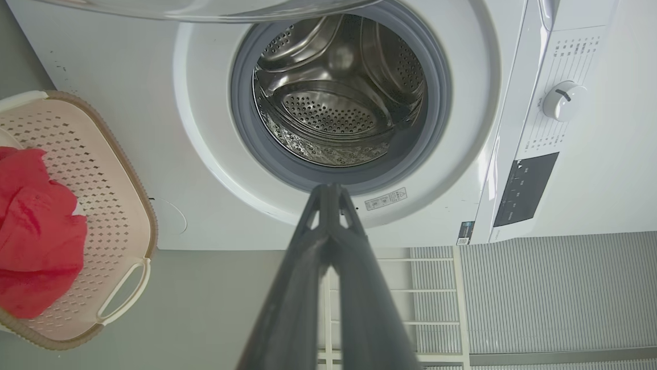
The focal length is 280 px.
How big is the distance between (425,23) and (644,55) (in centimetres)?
33.1

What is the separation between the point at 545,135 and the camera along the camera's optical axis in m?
0.434

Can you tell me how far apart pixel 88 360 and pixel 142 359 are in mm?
144

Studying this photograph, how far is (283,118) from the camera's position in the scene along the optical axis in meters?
0.506

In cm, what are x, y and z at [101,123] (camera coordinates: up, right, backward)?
(9.0, -33.2, -40.4)

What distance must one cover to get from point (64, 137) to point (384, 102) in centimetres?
49.9

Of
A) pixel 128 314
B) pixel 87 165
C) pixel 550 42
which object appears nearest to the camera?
pixel 550 42

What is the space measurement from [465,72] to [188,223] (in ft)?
1.953

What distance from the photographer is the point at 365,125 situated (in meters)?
0.496

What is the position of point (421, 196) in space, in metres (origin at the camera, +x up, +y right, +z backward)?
(-0.023, 0.175, -0.530)

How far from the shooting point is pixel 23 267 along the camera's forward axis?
1.180ft

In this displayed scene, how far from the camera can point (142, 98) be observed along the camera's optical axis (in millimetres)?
442

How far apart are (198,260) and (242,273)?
294mm

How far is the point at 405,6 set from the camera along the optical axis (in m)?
0.355

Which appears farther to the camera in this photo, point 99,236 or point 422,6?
point 99,236

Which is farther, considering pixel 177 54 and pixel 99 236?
pixel 99 236

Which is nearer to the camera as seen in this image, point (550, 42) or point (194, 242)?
point (550, 42)

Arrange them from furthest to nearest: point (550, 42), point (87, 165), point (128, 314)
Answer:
point (128, 314)
point (87, 165)
point (550, 42)

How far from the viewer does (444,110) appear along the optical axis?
1.403ft

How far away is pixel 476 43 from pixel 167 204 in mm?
616

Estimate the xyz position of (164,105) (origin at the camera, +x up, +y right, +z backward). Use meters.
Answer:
(0.128, -0.263, -0.446)

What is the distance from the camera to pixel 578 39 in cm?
34.7

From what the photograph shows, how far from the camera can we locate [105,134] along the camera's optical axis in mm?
415
